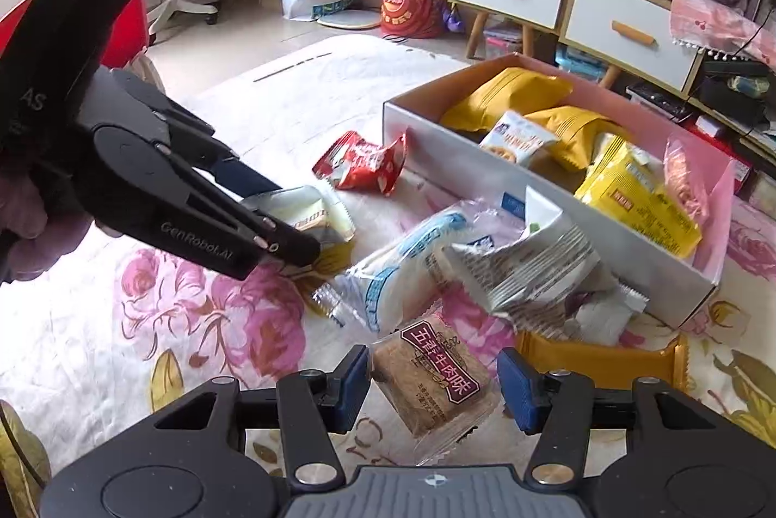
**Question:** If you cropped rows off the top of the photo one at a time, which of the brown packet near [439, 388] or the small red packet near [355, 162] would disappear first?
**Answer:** the small red packet

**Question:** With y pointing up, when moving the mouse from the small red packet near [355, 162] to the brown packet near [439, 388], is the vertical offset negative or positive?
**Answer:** negative

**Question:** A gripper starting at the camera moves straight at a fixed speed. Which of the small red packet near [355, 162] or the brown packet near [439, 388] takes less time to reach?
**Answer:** the brown packet

